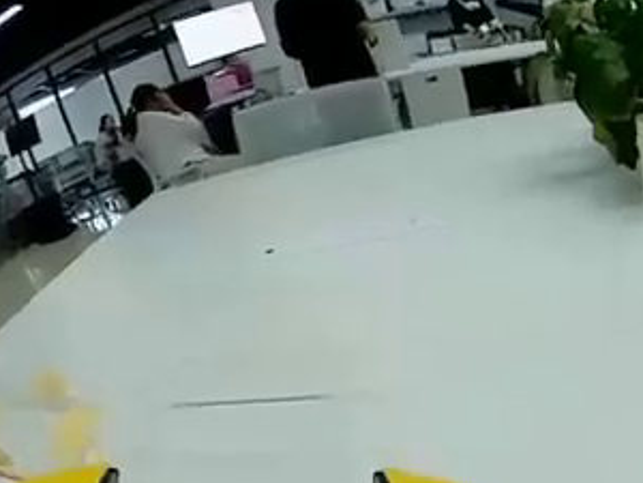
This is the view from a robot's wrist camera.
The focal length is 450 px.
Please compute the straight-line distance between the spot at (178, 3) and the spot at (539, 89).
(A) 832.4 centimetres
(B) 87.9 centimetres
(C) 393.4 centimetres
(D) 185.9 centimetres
C
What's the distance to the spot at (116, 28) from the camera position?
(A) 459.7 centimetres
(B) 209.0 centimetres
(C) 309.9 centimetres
A
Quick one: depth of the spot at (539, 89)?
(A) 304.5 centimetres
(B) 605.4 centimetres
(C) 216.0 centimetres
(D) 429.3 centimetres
A
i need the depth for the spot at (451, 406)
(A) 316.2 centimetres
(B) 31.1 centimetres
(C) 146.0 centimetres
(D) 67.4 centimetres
B
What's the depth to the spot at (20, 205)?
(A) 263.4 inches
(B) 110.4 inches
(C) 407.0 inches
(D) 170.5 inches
D
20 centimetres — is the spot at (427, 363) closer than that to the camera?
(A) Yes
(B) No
B
